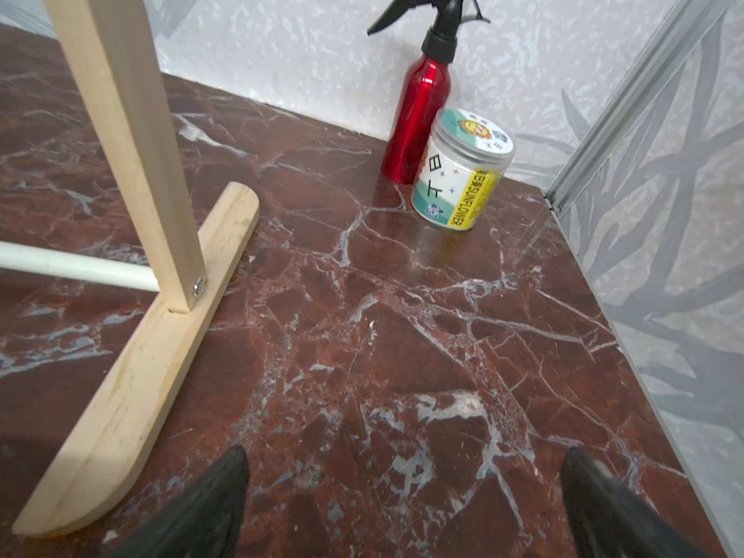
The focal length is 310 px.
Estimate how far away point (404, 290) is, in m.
0.27
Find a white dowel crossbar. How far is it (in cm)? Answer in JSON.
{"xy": [110, 270], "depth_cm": 17.8}
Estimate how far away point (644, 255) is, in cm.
38.3
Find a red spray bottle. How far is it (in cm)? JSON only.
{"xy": [427, 82], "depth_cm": 29.9}
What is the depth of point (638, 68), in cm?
39.7
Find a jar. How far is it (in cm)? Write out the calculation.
Location: (470, 152)
Edge pixels: (424, 153), (494, 188)
Size in the image = √((494 - 424)² + (188 - 153)²) = 78 px
Actual size ≈ 7.6 cm
Depth = focal length · actual size / size in the image = 310 · 7.6 / 78 = 30.2 cm
